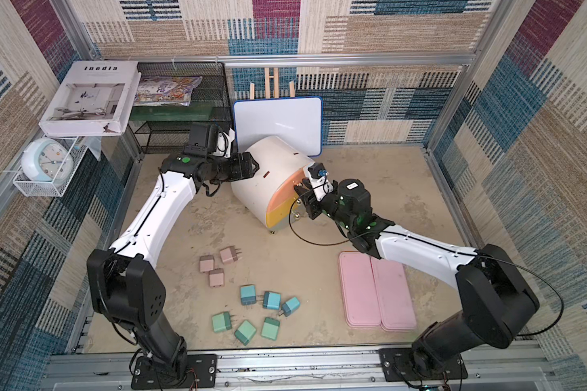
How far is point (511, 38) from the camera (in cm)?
84.3
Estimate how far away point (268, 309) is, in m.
0.83
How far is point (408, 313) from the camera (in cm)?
81.6
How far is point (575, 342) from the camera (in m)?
0.69
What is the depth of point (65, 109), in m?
0.73
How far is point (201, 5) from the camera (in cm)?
83.9
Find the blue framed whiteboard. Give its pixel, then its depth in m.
(298, 122), 1.070 m
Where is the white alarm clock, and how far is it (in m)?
(42, 159), 0.657 m
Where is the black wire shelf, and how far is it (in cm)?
(157, 129), 117.8 cm
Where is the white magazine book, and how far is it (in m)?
(89, 98), 0.761 m
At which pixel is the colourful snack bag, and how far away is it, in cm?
(152, 90), 85.7 cm
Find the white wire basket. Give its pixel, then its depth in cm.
(24, 183), 64.0 cm
